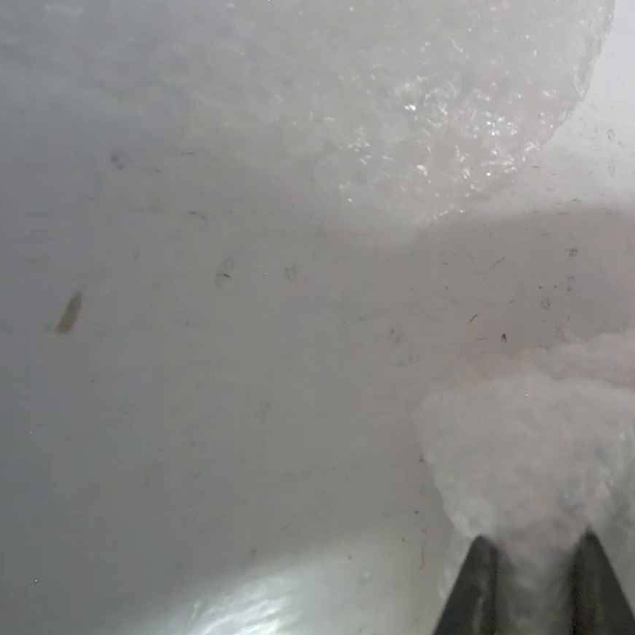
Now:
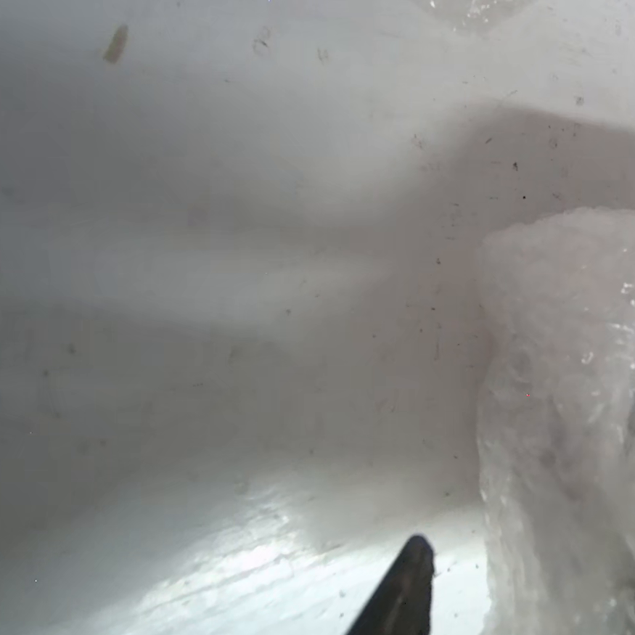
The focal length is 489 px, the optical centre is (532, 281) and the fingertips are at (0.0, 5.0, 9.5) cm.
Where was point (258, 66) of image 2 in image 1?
[220, 299]
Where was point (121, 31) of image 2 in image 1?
[75, 299]
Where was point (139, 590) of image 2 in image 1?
out of view
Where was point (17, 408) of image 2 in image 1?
out of view
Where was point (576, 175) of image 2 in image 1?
[572, 330]
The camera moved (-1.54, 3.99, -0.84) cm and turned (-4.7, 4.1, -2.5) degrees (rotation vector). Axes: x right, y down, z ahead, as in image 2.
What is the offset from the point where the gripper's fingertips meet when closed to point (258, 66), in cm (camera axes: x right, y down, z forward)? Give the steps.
Same point in image 1: (220, 299)
Lens distortion: small
Without the rotation = (220, 299) rotated by (4.7, -4.1, 2.5) degrees = (168, 244)
Disparity in y = 244 − 66 = 178 px
Pixels from centre = 244 − 281 = -37 px
Depth = (focal length × move down − pixels from centre × move ahead) ÷ disparity = (489 × 3.99 − (-37) × (-0.84)) ÷ 178 = (1951.11 − 31.08) ÷ 178 = 1920.03 ÷ 178 = 10.8 cm
Right of the camera ≈ -6.1 cm
Down from the camera ≈ -4.5 cm
Offset = (right, down, depth) − fingertips = (-6.1, -4.5, 10.8) − (0.0, 5.0, 9.5) = (-6.1, -9.5, 1.3) cm
Would closing now pinch that exact spot? no
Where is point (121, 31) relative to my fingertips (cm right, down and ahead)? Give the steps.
Same point in image 1: (75, 299)
Lens distortion: small
Without the rotation = (75, 299) rotated by (4.7, -4.1, 2.5) degrees = (4, 236)
Disparity in y = 236 − 31 = 205 px
Pixels from centre = 236 − 281 = -45 px
Depth = (focal length × move down − pixels from centre × move ahead) ÷ disparity = (489 × 3.99 − (-45) × (-0.84)) ÷ 205 = (1951.11 − 37.8) ÷ 205 = 1913.31 ÷ 205 = 9.3 cm
Right of the camera ≈ -7.9 cm
Down from the camera ≈ -4.5 cm
Offset = (right, down, depth) − fingertips = (-7.9, -4.5, 9.3) − (0.0, 5.0, 9.5) = (-7.9, -9.5, -0.2) cm
Would closing now pinch that exact spot? no
